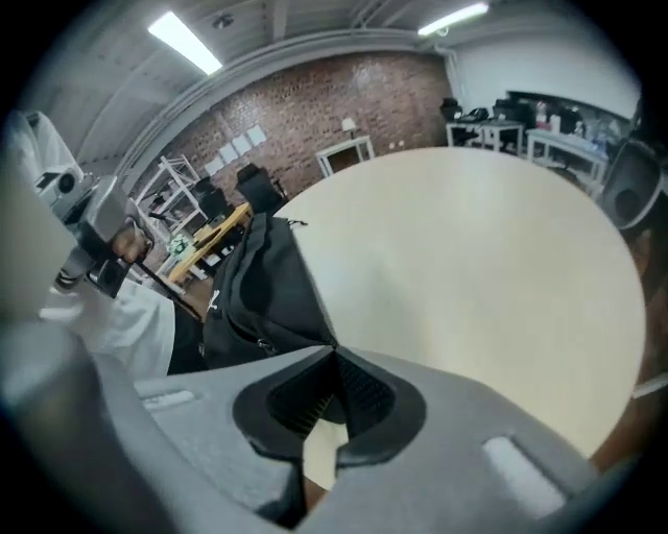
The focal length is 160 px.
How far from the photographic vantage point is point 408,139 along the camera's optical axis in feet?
8.666

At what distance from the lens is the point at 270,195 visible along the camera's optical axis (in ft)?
7.177

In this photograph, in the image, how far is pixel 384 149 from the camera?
2715 millimetres

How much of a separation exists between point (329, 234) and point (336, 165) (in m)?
3.083

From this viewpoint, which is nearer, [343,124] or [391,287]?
[391,287]

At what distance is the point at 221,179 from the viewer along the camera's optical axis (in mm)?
2226

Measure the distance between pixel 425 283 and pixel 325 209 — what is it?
0.338 meters

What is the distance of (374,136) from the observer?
2.502 m

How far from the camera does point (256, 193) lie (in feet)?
6.860

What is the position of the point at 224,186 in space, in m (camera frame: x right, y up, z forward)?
(-2.024, 1.515, 2.315)

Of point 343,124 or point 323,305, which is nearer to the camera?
point 323,305

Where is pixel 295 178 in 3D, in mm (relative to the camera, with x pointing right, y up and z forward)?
(-751, 1701, 2668)

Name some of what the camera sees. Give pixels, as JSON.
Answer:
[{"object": "black fabric", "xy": [266, 297]}]

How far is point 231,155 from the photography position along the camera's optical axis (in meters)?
2.044

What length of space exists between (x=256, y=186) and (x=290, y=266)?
246.5 cm

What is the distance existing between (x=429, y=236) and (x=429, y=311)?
0.434ft

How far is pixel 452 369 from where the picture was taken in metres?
0.104

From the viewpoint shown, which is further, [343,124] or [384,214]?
[343,124]
